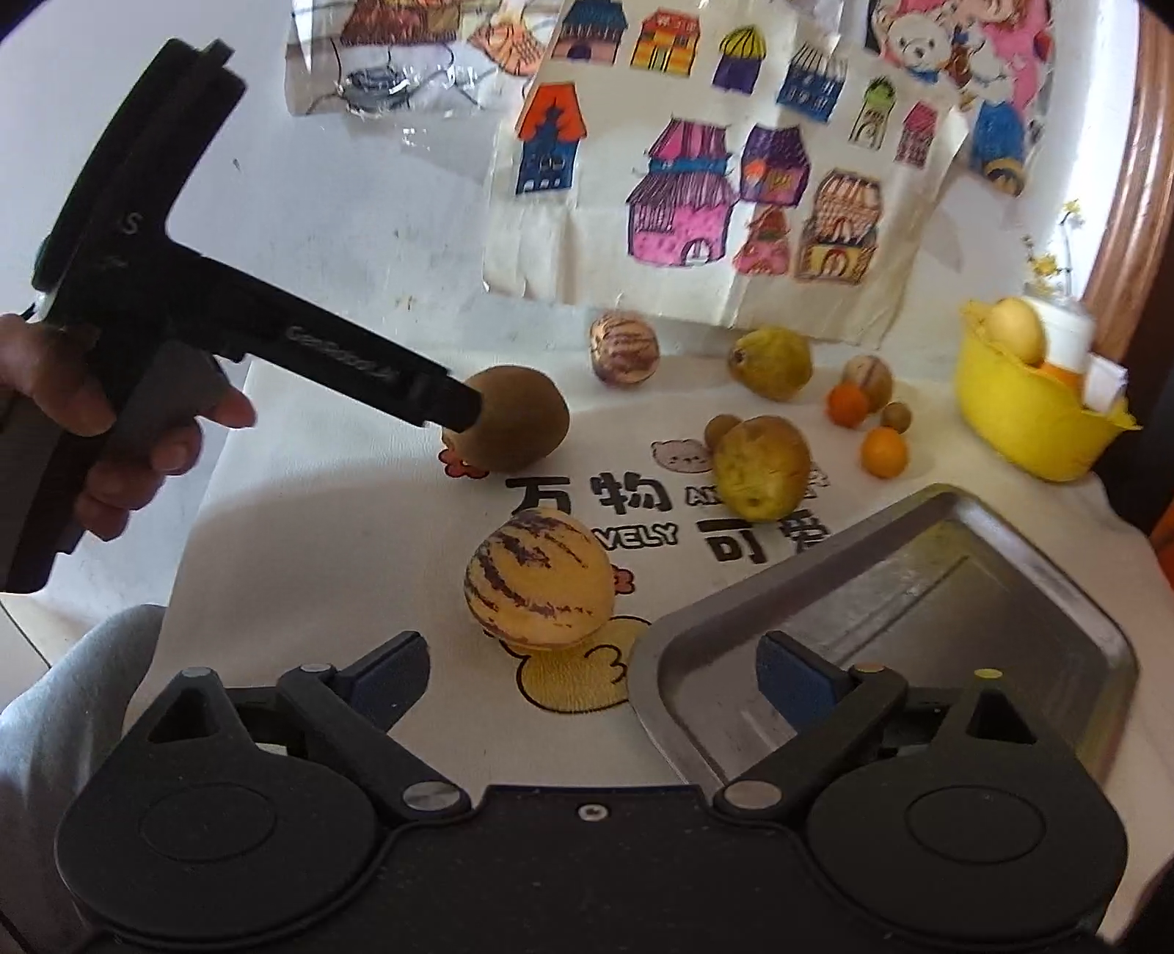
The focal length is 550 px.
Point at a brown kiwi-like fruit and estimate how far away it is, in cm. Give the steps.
Location: (523, 422)
Edge pixels: (488, 470), (533, 369)
Apparent size = √((533 − 488)² + (470 − 369)²) = 111 px
True size ≈ 5.6 cm
Distance from the camera = focal length × true size ÷ apparent size = 550 × 5.6 ÷ 111 = 27.7 cm
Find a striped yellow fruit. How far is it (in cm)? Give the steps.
Location: (540, 588)
Edge pixels: (483, 626), (597, 541)
Apparent size = √((597 − 483)² + (626 − 541)²) = 142 px
True size ≈ 5.1 cm
Distance from the camera = focal length × true size ÷ apparent size = 550 × 5.1 ÷ 142 = 19.8 cm
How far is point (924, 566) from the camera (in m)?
0.278
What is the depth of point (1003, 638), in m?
0.240
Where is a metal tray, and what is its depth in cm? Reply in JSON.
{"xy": [935, 591], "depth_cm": 26.4}
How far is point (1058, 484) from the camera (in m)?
0.388
